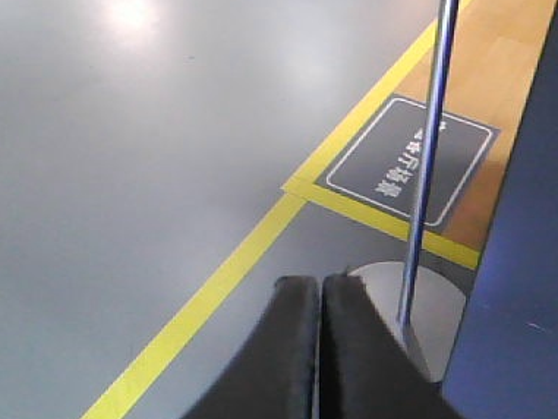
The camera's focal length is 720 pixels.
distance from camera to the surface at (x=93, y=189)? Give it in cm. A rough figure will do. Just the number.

162

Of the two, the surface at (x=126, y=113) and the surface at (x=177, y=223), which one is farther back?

surface at (x=126, y=113)

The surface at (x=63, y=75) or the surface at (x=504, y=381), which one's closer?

surface at (x=504, y=381)

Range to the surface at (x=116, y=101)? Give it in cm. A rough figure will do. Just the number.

188

